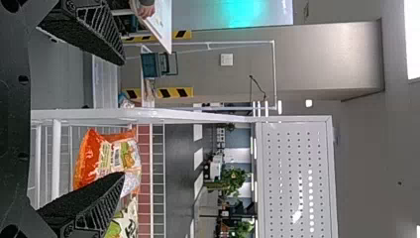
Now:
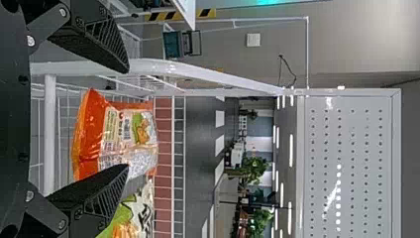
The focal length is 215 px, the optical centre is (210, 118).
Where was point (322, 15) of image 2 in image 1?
[286, 38]
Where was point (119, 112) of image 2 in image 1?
[111, 144]
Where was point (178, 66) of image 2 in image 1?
[160, 112]
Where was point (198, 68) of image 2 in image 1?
[174, 112]
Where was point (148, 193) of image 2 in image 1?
[132, 210]
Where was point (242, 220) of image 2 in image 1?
[223, 234]
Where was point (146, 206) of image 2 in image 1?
[131, 221]
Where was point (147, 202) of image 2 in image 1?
[132, 218]
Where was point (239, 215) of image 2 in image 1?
[219, 229]
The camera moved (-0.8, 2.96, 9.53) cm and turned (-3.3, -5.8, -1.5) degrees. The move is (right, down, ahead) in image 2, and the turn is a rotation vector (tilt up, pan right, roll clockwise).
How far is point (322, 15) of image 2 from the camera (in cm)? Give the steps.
Same point in image 1: (286, 38)
Lens distortion: small
Without the rotation = (286, 38) rotated by (3.3, 5.8, 1.5) degrees = (316, 22)
Disparity in y = 22 − 15 = 7 px, too small to triangulate
Depth by eye ≈ 192.6 cm
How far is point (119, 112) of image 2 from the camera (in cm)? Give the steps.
Same point in image 1: (111, 144)
Lens distortion: small
Without the rotation = (111, 144) rotated by (3.3, 5.8, 1.5) degrees = (136, 129)
Disparity in x = 136 − 119 = 17 px
Pixels from centre = 136 − 210 = -74 px
Depth = (focal length × move right − pixels from centre × move ahead) ÷ disparity = (215 × (-0.8) − (-74) × 9.53) ÷ 17 = (-172 − (-705.22)) ÷ 17 = 533.22 ÷ 17 = 31.4 cm
